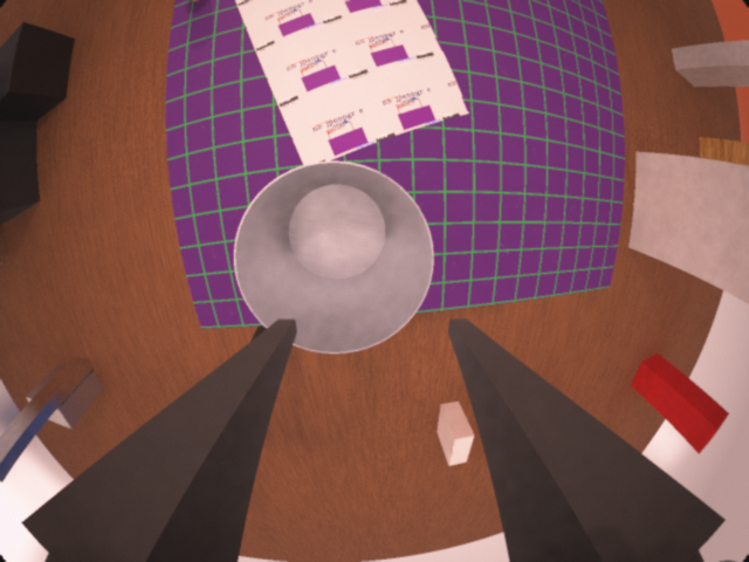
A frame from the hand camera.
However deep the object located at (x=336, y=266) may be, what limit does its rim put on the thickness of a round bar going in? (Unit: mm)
~150 mm.
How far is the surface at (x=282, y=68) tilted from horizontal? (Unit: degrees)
~0°.
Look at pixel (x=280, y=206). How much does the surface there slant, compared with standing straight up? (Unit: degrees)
~9°.
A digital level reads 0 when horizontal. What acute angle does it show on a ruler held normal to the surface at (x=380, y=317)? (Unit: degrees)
~6°.
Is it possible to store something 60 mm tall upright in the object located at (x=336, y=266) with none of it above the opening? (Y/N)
Y.
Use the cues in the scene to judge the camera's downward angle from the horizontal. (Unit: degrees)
~69°.
